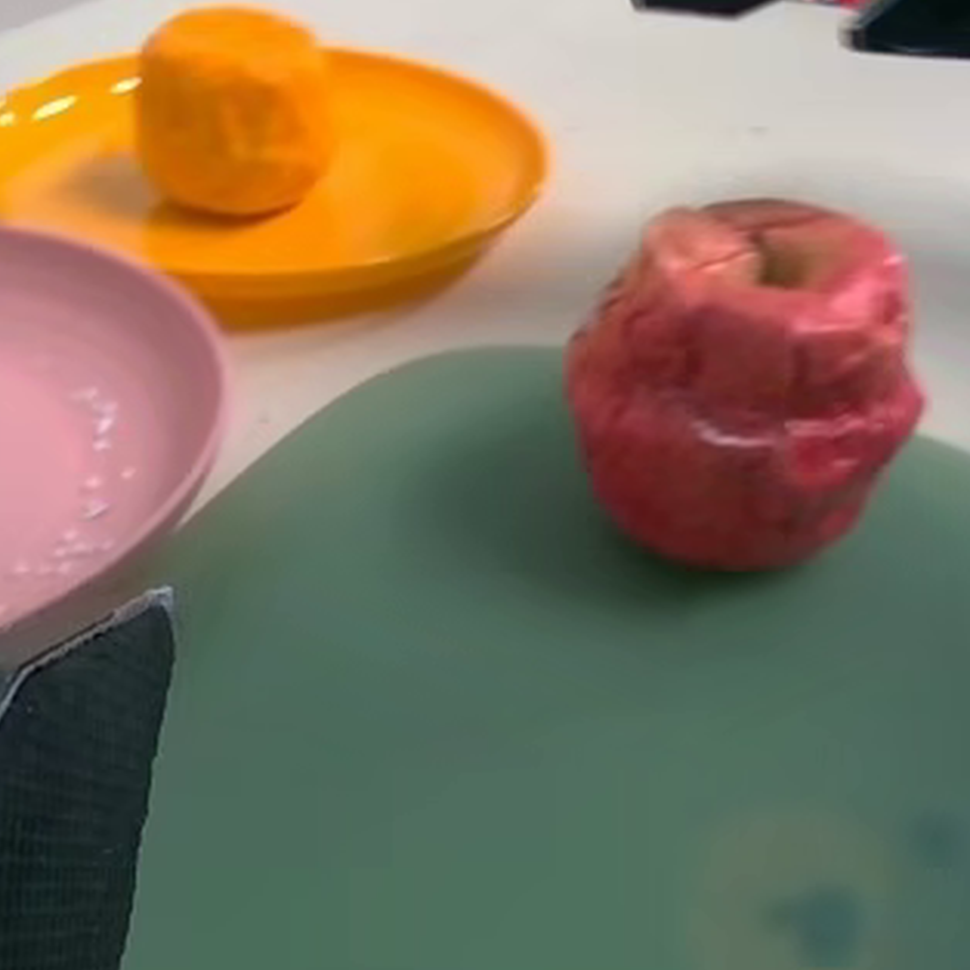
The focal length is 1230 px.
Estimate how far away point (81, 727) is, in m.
0.08
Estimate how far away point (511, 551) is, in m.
0.27
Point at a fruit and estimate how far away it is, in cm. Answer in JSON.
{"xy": [746, 400], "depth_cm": 23.6}
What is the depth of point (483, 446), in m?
0.31
